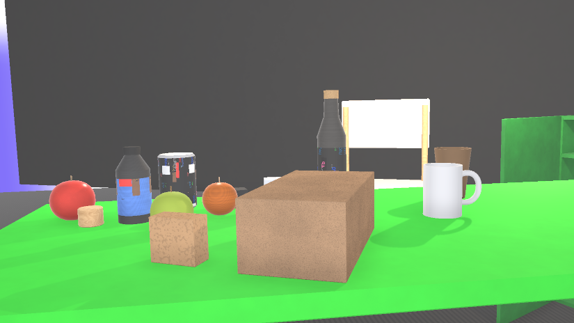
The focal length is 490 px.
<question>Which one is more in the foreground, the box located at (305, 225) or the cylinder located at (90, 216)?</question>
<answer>the box</answer>
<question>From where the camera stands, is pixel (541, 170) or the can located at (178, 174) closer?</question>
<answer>the can located at (178, 174)</answer>
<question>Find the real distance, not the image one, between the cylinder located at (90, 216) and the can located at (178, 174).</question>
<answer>18.5cm</answer>
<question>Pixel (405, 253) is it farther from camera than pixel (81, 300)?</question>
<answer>yep</answer>
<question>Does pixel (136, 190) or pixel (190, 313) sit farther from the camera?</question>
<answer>pixel (136, 190)</answer>
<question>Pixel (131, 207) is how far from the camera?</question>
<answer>85.2cm</answer>
